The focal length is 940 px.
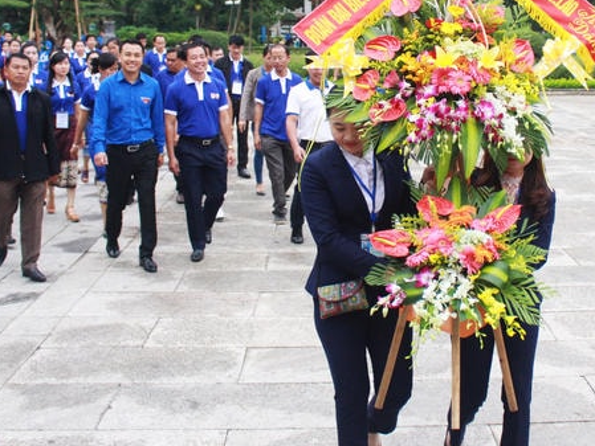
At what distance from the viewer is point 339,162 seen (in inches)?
138

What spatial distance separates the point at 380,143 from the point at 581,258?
4.59 meters

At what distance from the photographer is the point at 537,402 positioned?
15.3 ft

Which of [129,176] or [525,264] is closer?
[525,264]

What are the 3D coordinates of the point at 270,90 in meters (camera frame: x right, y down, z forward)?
(-0.25, -1.23, 8.72)

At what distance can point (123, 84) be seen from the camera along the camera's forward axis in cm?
725

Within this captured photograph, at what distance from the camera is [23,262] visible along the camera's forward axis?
705 centimetres

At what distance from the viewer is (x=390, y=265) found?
10.9 ft

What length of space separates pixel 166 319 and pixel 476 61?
3.43m

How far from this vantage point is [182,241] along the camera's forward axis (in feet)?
27.0

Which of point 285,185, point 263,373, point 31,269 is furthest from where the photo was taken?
point 285,185

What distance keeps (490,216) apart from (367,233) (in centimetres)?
55

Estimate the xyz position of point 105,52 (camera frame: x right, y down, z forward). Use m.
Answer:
(-2.00, -1.78, 9.72)

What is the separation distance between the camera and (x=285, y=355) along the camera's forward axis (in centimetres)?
538

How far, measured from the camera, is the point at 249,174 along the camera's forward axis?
11.8 meters

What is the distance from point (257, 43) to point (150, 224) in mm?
37965

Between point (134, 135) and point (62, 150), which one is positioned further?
point (62, 150)

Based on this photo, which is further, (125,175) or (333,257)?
(125,175)

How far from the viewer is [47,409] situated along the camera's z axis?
4.65 m

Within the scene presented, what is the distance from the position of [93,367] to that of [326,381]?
4.28 ft

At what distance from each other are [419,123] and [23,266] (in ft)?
15.2

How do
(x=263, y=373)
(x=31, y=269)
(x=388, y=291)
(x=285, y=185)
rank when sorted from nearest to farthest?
(x=388, y=291), (x=263, y=373), (x=31, y=269), (x=285, y=185)

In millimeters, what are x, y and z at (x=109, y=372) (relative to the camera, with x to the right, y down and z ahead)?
(-1024, 815, 5130)
